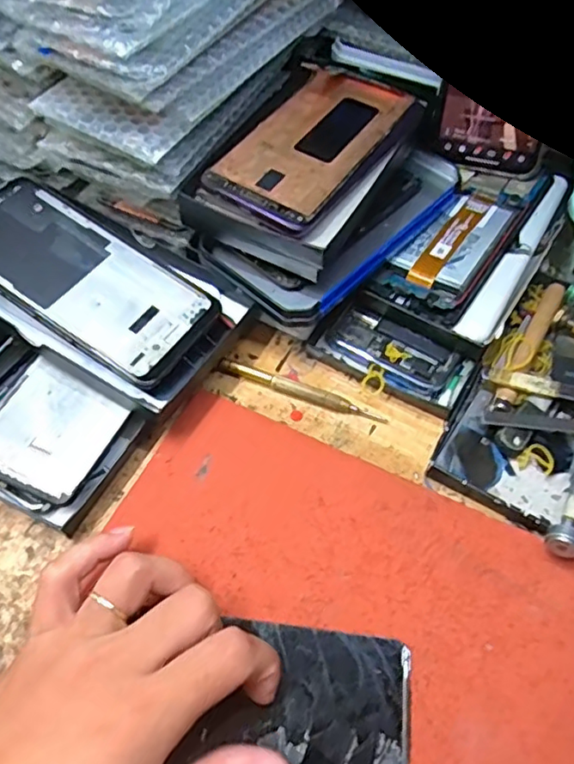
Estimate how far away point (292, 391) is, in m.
0.36
